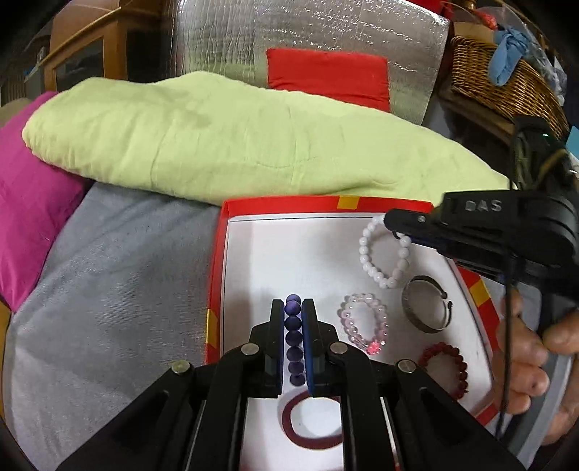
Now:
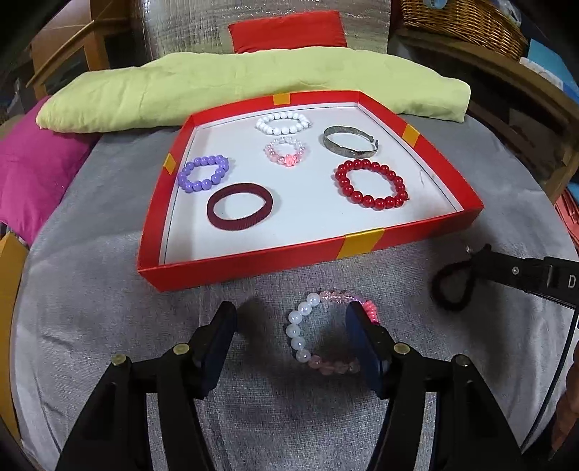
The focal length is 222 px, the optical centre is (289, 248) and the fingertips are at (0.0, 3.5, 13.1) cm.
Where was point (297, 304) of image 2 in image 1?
out of view
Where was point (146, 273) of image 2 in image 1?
out of view
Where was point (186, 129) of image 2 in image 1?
[220, 227]
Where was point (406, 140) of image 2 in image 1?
[473, 296]
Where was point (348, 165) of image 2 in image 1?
[429, 353]
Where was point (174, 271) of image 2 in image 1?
out of view
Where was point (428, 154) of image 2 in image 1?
[491, 323]
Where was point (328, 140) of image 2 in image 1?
[412, 310]
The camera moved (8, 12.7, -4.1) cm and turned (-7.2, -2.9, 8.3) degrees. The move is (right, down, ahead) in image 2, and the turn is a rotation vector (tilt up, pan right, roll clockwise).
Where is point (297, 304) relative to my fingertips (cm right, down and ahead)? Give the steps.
Same point in image 1: out of view, so can't triangulate
Depth ≈ 12.8 cm
Right of the camera = (x - centre x) * depth / focal length = (297 - 289) * 12.8 / 222 = 0.5 cm
Down from the camera = (y - centre y) * depth / focal length = (304 - 248) * 12.8 / 222 = 3.2 cm
From the fingertips = (right, down, depth) - fingertips = (0.5, 3.2, 12.8) - (0.0, 3.5, 13.1) = (0.5, -0.3, -0.3) cm
Between the fingers? yes
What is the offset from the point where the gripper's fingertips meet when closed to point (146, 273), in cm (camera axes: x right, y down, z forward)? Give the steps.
Same point in image 1: out of view, so can't triangulate
Depth ≈ 11.5 cm
Right of the camera ≈ -8.7 cm
Down from the camera ≈ 1.5 cm
From the fingertips = (right, down, depth) - fingertips = (-8.7, 1.5, 11.5) - (0.0, 3.5, 13.1) = (-8.7, -2.0, -1.6) cm
Between the fingers? no
